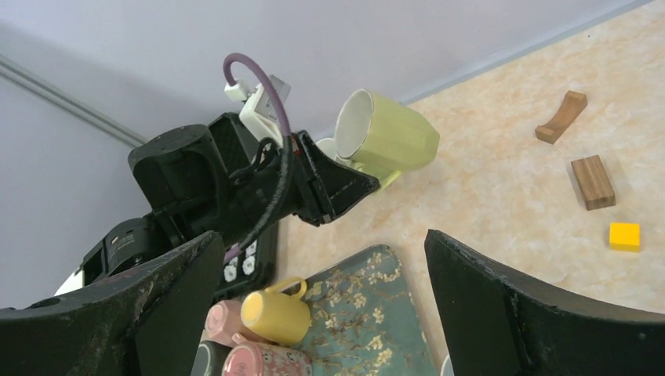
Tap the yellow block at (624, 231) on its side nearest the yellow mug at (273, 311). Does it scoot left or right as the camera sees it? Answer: right
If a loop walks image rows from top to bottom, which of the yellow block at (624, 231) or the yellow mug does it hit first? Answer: the yellow block
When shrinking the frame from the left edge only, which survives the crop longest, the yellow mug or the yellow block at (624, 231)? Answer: the yellow block
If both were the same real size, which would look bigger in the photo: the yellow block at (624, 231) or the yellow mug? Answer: the yellow block
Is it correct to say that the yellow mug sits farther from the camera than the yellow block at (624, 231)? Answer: yes
